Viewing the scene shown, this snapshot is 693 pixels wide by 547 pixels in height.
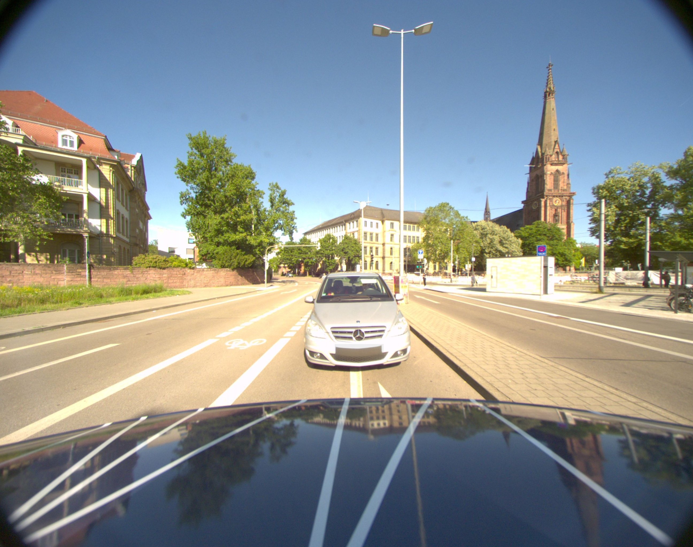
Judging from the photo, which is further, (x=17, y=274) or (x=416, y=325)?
(x=17, y=274)

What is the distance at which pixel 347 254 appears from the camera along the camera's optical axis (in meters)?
67.6

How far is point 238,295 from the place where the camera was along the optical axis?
20532 millimetres

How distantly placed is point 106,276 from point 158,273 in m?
3.58

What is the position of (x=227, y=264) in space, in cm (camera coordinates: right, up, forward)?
(-1494, 141, 3030)

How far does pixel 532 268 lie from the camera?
17.4 metres

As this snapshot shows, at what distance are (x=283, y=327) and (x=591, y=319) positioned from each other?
36.9 ft

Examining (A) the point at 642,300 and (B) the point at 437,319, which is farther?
(A) the point at 642,300

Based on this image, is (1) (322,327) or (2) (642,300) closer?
(1) (322,327)

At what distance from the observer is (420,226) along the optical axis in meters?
70.6

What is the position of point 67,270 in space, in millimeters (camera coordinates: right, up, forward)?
(-22303, 472, 19368)

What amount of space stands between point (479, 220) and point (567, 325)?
70.4 m

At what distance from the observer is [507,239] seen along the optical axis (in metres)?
66.4

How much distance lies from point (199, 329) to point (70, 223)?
31997mm

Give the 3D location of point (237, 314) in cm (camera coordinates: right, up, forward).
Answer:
(-493, -169, 1084)

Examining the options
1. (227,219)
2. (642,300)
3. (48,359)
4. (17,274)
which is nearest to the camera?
(48,359)

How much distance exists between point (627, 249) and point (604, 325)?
166 feet

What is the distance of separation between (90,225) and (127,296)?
2102cm

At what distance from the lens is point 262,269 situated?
126 feet

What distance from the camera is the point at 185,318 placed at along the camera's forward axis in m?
9.94

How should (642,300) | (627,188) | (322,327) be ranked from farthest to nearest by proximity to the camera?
(627,188)
(642,300)
(322,327)

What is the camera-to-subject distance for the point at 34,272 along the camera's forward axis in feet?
60.0

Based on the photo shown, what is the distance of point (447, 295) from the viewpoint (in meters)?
19.1
